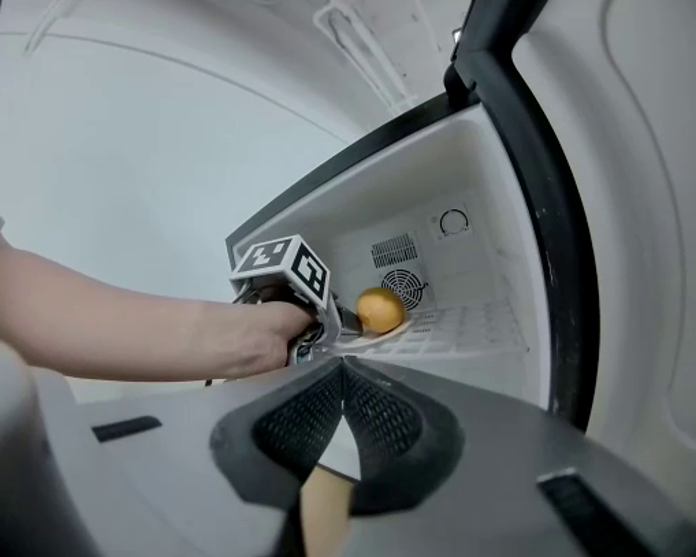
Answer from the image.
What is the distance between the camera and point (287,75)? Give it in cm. 101.4
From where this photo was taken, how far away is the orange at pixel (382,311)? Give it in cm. 29.8
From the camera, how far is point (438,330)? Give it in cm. 25.9
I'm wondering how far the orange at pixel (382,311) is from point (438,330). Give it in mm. 82
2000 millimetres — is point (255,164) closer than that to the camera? Yes.
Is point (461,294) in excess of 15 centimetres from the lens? Yes.
